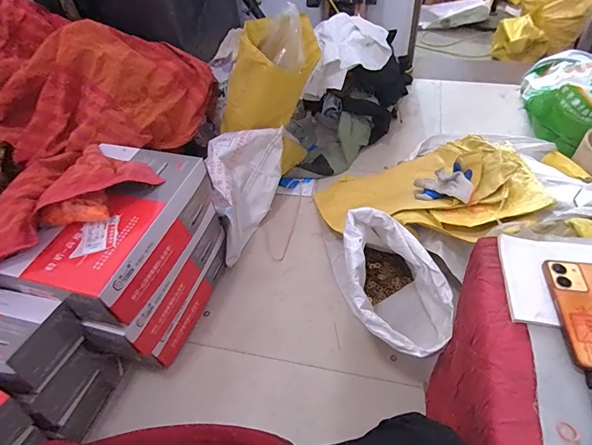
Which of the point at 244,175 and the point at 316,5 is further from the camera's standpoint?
the point at 316,5

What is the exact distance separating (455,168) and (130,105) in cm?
93.2

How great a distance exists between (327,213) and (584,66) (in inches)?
42.85

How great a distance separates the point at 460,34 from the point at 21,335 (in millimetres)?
2707

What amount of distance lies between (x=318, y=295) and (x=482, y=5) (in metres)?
2.258

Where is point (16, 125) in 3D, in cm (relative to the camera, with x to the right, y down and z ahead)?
(-64.7, -22.2, 89.6)

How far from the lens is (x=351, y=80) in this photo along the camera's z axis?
129.9 cm

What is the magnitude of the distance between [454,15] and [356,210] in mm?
2163

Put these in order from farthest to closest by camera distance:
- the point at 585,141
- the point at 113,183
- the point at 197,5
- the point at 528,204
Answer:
the point at 197,5 > the point at 585,141 > the point at 528,204 > the point at 113,183

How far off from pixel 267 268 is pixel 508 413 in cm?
77.8

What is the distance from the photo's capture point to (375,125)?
1.395 metres

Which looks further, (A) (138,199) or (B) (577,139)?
(B) (577,139)

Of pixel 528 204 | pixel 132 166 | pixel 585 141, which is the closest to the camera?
pixel 132 166

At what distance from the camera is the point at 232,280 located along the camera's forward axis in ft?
3.472

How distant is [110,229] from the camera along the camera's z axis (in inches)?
28.03

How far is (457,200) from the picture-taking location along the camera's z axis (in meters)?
1.023

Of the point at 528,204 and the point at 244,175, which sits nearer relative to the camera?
the point at 528,204

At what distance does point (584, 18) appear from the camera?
1798 millimetres

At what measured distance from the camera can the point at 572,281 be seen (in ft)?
1.552

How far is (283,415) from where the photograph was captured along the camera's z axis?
832mm

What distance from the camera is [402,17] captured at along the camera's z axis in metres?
1.566

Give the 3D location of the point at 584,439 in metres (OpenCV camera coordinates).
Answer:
(0.318, 0.239, 0.360)

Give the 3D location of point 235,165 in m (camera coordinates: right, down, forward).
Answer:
(-0.182, -0.170, 1.121)
